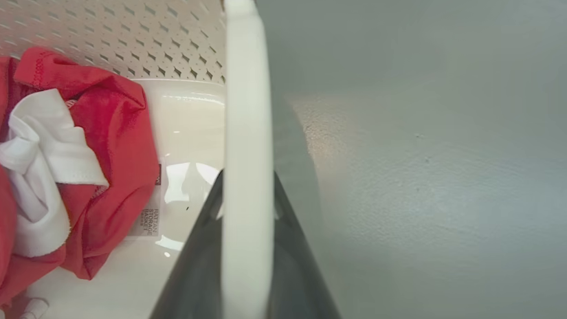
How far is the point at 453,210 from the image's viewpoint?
20.2 centimetres

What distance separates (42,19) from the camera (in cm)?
18.2

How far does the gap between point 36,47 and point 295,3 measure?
0.17 metres

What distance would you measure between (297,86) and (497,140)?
0.401ft

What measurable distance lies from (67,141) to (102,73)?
5.5cm

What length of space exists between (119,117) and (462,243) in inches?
8.87

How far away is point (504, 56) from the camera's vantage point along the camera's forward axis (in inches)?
8.11

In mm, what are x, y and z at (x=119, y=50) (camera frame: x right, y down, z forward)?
(-103, -69, 208)

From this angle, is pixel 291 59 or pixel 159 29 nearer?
pixel 159 29

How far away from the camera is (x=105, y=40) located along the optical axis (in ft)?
0.66

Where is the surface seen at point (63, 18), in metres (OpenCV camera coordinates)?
(-0.123, -0.080, 0.181)

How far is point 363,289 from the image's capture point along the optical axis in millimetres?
206

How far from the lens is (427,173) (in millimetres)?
206

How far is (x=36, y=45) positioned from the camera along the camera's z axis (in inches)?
7.98

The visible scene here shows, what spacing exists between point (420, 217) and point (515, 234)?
51 millimetres

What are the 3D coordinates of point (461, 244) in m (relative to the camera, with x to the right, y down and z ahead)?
(0.102, 0.049, 0.199)

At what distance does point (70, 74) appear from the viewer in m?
0.21

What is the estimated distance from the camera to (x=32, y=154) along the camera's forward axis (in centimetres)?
17.6

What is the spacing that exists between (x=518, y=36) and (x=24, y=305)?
1.212ft
